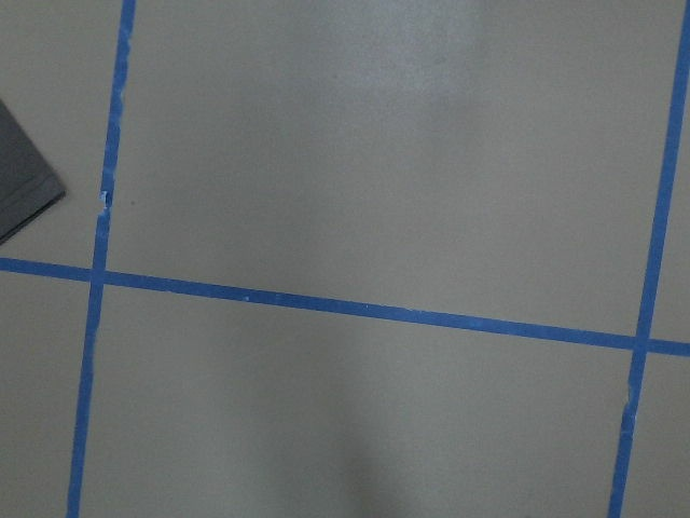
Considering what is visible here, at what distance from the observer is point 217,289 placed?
14.11 inches

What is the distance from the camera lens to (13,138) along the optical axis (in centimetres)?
35.5

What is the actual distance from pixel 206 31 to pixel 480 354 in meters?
0.30

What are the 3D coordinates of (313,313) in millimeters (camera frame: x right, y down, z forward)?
(-24, 40, 358)

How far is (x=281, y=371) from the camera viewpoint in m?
0.36

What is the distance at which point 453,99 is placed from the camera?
349 mm

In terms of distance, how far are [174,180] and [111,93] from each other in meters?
0.07

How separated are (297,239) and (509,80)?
18.6 centimetres

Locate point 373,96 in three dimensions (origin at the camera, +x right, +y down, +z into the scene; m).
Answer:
(0.019, -0.113, 0.350)

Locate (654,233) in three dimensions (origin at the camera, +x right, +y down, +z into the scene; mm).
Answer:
(218, -17, 352)

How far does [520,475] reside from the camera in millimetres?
362

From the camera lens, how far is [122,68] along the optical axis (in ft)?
1.15

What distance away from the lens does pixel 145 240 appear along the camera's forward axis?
35.7cm

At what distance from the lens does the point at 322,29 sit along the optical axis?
1.141ft

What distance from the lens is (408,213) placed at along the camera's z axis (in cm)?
35.4

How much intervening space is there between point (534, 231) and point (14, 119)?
378mm

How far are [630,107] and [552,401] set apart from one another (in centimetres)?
21.5

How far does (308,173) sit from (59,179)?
178 millimetres
